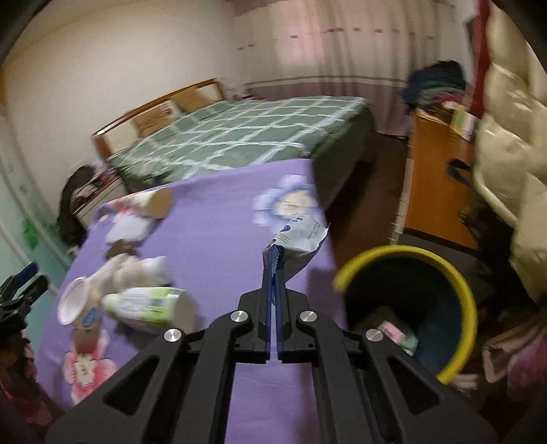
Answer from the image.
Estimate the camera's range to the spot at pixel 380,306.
35.4 cm

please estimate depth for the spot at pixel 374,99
206.2 cm

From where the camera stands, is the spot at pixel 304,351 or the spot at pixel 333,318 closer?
the spot at pixel 304,351

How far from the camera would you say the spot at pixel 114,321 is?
23.1 cm

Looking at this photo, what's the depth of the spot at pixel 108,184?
157.5 cm

